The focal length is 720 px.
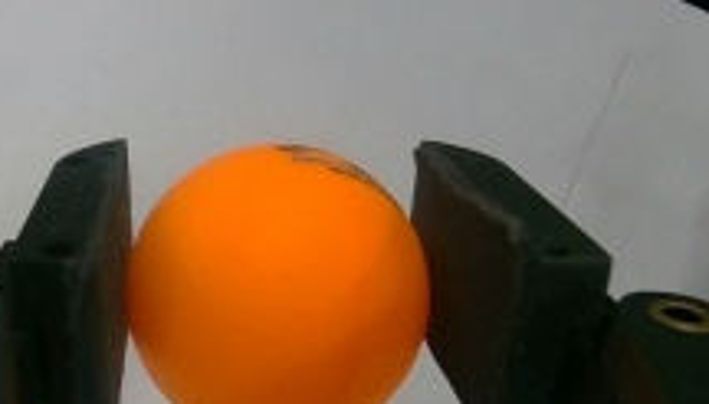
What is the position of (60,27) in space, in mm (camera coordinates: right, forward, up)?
(-112, 264, 67)

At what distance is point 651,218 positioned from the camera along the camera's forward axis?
0.969 feet

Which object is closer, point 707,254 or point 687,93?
point 707,254

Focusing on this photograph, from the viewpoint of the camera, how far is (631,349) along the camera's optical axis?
0.077 meters

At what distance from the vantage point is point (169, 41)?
277 millimetres

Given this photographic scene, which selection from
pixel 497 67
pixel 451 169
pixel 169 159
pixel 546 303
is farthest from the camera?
pixel 497 67

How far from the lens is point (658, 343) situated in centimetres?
7.7

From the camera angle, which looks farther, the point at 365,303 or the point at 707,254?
the point at 707,254

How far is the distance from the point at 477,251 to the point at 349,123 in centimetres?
19.0

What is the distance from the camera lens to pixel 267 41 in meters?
0.294

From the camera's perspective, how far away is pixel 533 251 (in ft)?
0.271

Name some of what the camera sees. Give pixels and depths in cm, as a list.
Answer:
- orange ball [277,293]: 8.2 cm

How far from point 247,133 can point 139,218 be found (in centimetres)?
5.7

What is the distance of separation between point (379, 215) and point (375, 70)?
0.217 meters

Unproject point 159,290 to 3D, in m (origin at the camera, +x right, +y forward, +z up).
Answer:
(-0.024, 0.086, -0.011)

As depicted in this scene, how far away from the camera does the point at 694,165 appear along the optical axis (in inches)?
12.68

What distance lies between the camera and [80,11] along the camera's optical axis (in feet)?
0.895

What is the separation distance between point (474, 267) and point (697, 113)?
288mm
